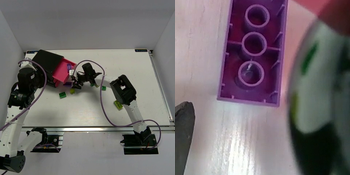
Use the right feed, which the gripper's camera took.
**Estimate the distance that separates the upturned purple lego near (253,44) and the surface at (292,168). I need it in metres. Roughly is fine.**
0.07 metres

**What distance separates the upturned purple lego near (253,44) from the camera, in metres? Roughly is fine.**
0.16 metres

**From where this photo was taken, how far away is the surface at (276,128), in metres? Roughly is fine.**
0.16 metres

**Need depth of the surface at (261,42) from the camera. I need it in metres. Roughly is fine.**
0.15 metres

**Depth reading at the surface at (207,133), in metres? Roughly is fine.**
0.16 metres

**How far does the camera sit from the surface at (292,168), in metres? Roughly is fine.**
0.16 metres

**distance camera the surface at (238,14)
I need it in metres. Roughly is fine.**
0.16 metres

